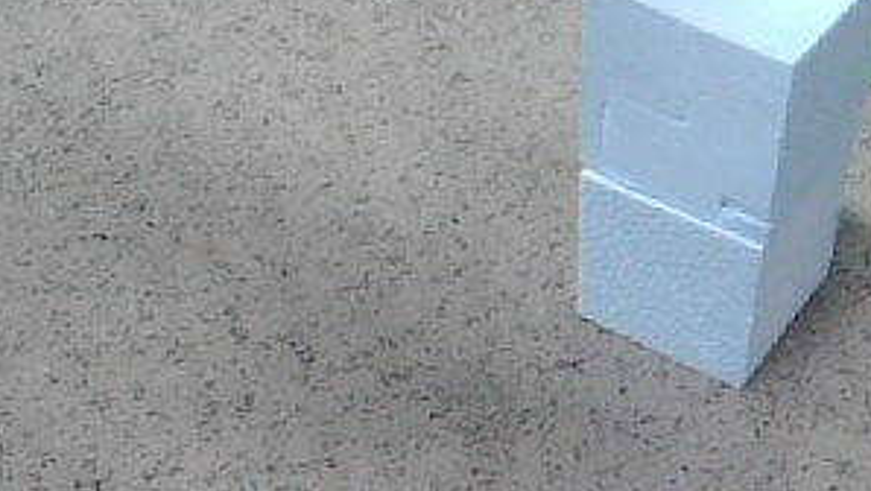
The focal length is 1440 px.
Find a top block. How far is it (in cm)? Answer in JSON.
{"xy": [738, 18], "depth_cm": 35.6}
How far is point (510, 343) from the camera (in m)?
0.446
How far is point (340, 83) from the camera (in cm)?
52.2
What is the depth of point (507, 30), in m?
0.546
